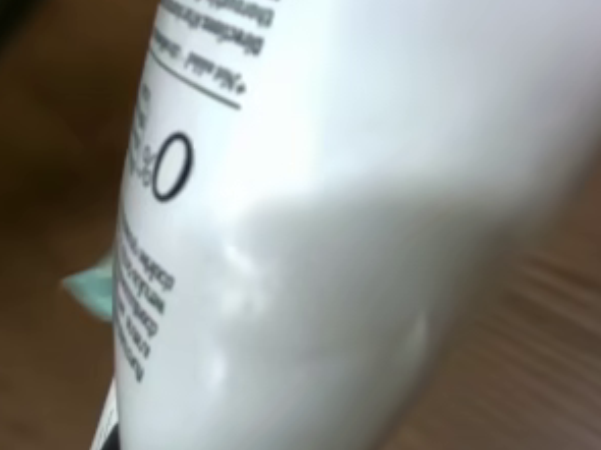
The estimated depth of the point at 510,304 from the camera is 376 mm.
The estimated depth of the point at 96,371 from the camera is 414 mm.
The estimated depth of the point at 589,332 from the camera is 362 mm.
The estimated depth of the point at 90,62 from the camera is 524 mm.
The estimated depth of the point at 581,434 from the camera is 344 mm.
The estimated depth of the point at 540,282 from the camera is 377 mm.
